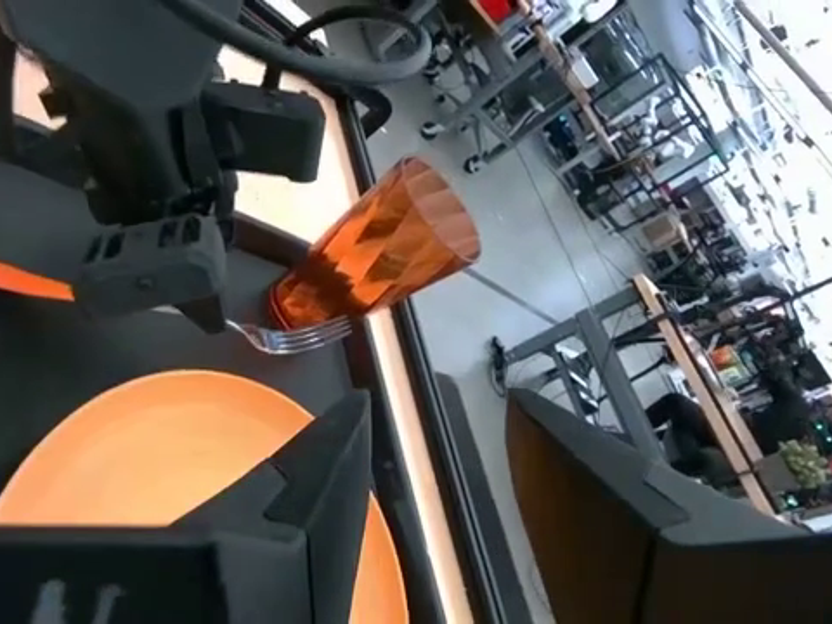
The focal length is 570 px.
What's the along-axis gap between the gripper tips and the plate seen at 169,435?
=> 17.3 centimetres
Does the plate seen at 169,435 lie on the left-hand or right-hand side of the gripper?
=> left
